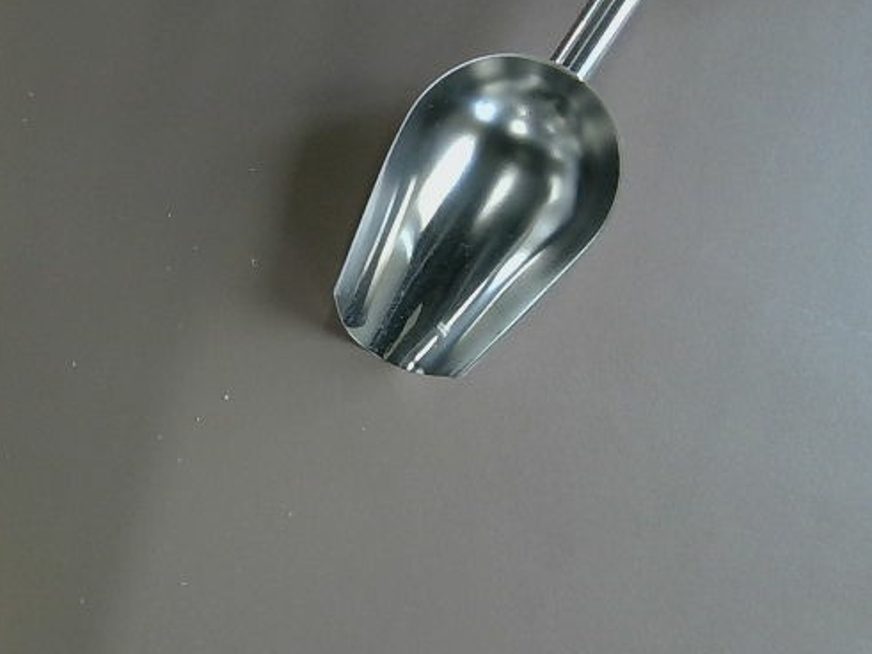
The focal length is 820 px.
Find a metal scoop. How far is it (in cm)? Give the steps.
Location: (496, 185)
Edge pixels: (446, 73), (617, 159)
Apparent size = sqrt((617 - 446)**2 + (159 - 73)**2) = 191 px
Actual size ~ 8.1 cm
Depth = focal length * actual size / apparent size = 820 * 8.1 / 191 = 34.8 cm
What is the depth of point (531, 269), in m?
0.36
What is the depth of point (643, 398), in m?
0.39
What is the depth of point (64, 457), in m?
0.37
